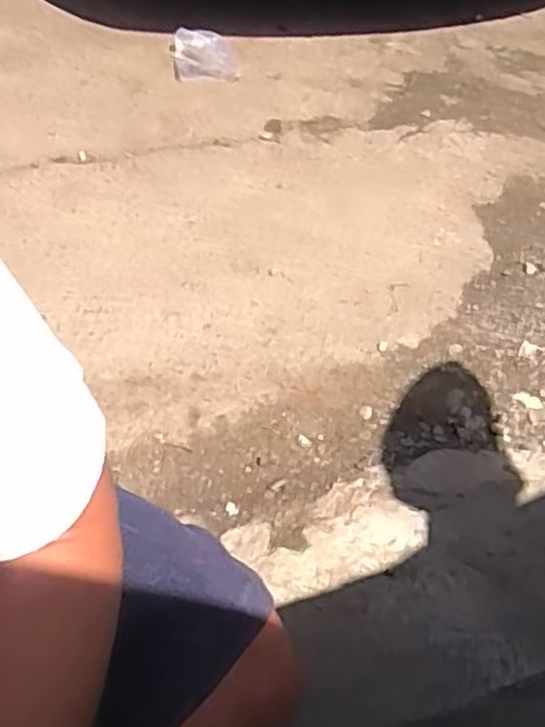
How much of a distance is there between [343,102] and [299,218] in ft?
1.28

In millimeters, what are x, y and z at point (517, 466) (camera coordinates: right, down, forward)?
(323, 136, 942)

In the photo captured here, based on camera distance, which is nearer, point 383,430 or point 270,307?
point 383,430

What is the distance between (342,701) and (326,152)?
3.297 ft

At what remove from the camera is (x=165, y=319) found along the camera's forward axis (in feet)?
3.66

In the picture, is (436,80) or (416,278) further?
(436,80)

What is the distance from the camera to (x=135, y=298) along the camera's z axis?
3.754ft

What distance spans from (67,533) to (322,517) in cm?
61.0

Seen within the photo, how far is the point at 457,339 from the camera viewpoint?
1121 millimetres

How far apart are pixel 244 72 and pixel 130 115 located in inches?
11.10

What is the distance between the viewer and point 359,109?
1511 millimetres

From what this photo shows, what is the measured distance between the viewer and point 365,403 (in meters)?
1.04

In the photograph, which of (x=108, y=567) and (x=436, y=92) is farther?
(x=436, y=92)

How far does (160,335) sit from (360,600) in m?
0.50

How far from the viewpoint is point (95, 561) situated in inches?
11.88

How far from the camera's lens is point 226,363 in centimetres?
106.8

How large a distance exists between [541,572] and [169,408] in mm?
525

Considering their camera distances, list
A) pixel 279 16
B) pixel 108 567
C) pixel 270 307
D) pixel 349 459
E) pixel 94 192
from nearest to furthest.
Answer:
pixel 108 567, pixel 349 459, pixel 270 307, pixel 94 192, pixel 279 16

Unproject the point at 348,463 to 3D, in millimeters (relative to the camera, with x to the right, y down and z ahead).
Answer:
(102, 135, 967)

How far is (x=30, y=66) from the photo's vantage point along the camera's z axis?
1.54 meters

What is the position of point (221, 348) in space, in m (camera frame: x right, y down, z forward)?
(-0.076, -0.023, 1.088)

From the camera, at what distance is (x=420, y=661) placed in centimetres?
77.0

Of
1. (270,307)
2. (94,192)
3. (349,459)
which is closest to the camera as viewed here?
(349,459)
